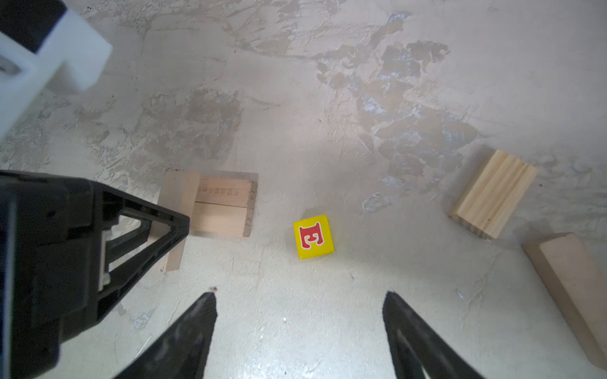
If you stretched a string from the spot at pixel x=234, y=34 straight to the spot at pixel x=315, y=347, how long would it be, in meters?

Approximately 0.328 m

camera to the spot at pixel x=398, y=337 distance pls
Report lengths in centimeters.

Approximately 8.3 cm

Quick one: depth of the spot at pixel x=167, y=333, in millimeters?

Approximately 70 mm

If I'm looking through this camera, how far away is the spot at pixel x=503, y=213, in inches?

Approximately 6.1 in

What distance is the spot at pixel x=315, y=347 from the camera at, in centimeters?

Approximately 17.2 cm

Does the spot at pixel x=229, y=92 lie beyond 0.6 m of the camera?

No

